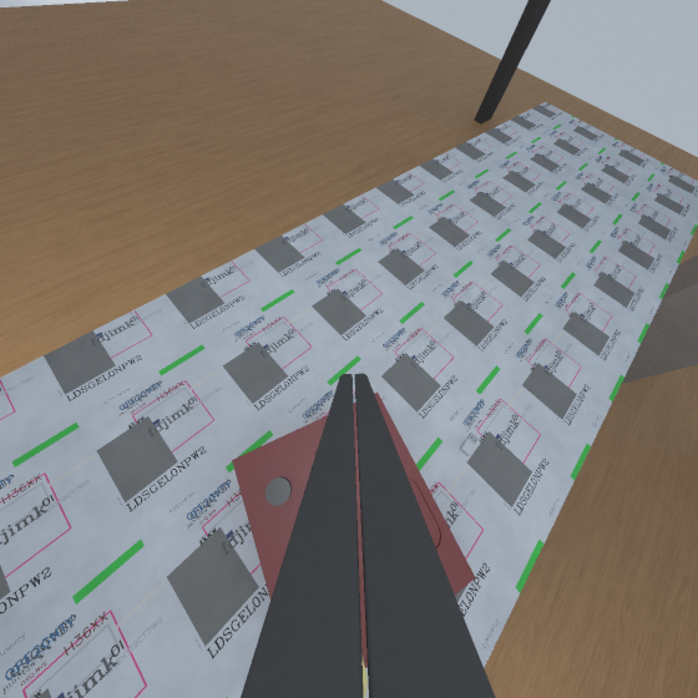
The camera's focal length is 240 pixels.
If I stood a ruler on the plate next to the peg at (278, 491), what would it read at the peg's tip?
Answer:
1.4 centimetres.
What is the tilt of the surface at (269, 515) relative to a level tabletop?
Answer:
0°.
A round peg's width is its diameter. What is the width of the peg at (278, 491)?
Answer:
2.5 centimetres.
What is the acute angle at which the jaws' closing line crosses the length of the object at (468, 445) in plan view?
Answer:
45°.
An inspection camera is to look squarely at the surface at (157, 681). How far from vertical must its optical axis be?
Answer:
0°.
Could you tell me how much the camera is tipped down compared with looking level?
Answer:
64°.
